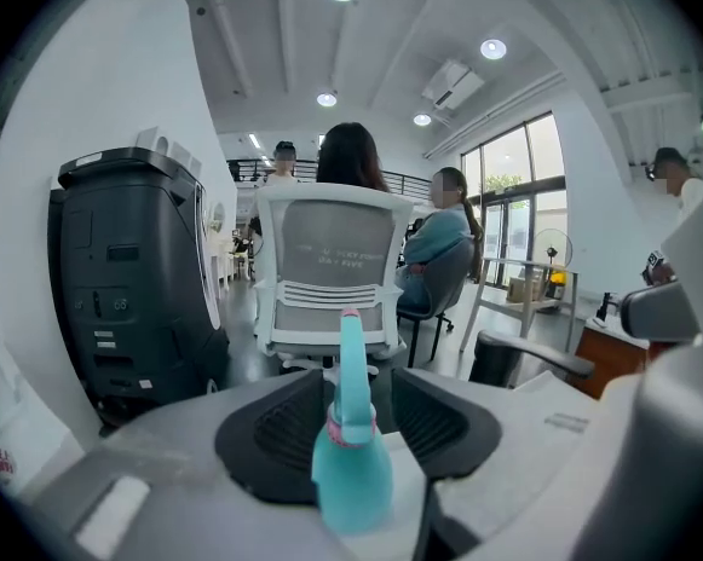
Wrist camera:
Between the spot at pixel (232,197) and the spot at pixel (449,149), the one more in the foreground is the spot at pixel (232,197).
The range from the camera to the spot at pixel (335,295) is 55 centimetres.
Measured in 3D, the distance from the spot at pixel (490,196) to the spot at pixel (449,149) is 191 centimetres.
